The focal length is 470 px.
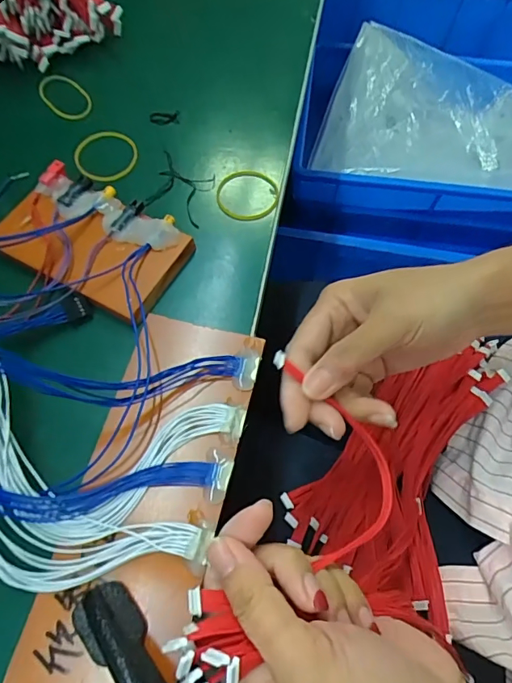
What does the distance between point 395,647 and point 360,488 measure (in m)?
0.161

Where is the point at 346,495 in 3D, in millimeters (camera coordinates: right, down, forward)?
(70, 118, 357)

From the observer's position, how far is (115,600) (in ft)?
0.701

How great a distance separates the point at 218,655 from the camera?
0.604 ft

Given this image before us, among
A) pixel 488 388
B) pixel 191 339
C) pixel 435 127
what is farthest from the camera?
pixel 435 127

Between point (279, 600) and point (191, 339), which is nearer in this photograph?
point (279, 600)

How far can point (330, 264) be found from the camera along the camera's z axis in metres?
0.699

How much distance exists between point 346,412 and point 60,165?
0.841ft

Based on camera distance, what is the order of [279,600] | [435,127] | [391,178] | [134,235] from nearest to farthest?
[279,600] → [134,235] → [391,178] → [435,127]

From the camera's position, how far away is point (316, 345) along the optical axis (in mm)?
283

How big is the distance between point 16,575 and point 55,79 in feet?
1.231

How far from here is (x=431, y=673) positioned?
0.197 metres

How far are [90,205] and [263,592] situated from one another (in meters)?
0.256

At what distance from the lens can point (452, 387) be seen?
38.7cm

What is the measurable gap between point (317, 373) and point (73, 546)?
6.10 inches

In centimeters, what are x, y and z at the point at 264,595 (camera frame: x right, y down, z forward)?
(0.4, 11.0, 20.2)

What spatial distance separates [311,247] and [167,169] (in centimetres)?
36.8

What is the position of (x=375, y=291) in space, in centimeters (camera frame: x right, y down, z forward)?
(7.1, -3.0, 27.8)

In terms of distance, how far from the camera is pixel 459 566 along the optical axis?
1.099 ft

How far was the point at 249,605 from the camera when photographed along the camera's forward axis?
20.0 cm

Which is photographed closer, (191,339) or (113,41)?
(191,339)

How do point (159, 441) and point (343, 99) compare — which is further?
point (343, 99)

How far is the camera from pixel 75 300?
0.290 m
